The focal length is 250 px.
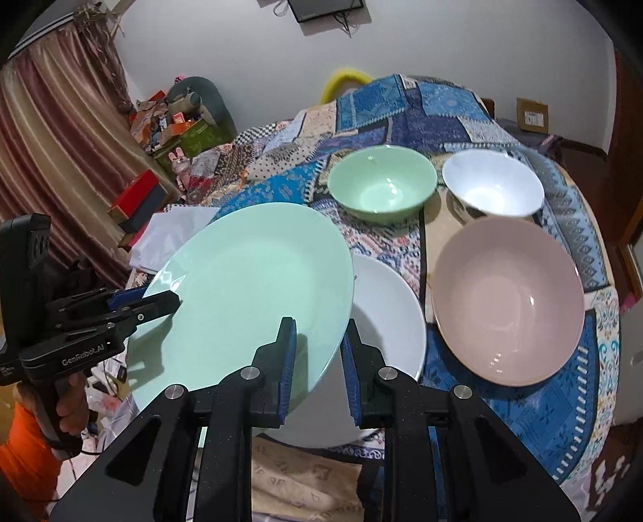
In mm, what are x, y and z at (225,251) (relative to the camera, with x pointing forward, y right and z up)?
(195, -73, 12)

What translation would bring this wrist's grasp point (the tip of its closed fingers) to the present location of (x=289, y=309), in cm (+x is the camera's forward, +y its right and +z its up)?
(1.3, -1.5, 1.2)

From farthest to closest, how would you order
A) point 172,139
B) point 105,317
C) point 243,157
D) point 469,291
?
point 172,139
point 243,157
point 469,291
point 105,317

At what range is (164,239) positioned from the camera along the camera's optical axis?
77.6 centimetres

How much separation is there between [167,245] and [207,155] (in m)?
0.47

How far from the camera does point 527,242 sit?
0.573 ft

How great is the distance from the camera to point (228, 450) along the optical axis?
1.79 inches

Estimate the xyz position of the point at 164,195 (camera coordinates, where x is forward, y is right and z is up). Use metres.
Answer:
(1.052, -0.755, 0.361)

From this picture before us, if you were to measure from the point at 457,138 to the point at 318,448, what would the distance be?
0.58 metres

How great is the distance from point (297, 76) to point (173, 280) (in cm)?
161.3

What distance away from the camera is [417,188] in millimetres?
297

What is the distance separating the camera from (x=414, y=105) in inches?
21.33

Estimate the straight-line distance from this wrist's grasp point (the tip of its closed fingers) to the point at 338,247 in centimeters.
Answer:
4.9

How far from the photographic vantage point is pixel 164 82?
4.250 feet

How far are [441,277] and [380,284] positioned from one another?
0.06 metres

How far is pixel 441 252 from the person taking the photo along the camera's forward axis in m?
0.20

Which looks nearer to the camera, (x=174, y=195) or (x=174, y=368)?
(x=174, y=368)

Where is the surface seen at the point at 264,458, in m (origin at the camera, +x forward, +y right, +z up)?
(0.175, -0.045, -0.176)

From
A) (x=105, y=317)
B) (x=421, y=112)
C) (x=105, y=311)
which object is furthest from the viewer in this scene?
(x=421, y=112)

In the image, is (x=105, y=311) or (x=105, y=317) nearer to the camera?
(x=105, y=317)

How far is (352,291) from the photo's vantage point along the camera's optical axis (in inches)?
4.58

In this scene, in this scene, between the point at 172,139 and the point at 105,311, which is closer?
the point at 105,311

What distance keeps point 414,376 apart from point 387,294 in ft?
0.27

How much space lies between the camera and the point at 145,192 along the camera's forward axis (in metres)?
0.94

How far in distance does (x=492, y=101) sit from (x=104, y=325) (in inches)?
46.62

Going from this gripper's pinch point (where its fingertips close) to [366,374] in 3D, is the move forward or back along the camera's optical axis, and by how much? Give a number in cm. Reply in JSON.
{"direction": "back", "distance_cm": 5.1}

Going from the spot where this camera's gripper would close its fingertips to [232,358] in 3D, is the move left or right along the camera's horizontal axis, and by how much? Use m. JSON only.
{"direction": "left", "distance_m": 0.049}
